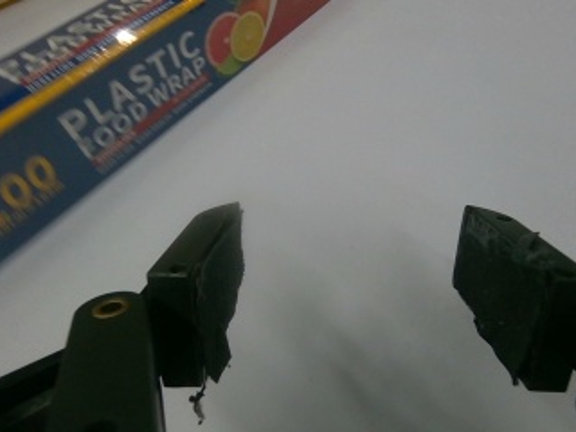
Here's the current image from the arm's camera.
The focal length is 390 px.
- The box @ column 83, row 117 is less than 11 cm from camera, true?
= No.
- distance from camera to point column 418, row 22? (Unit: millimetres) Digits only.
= 270
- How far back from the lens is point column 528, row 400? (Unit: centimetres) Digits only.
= 12.7
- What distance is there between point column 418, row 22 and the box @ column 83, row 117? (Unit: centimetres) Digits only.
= 22.3
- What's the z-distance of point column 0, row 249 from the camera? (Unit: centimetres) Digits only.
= 18.9
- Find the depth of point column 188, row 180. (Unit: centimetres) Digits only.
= 20.9
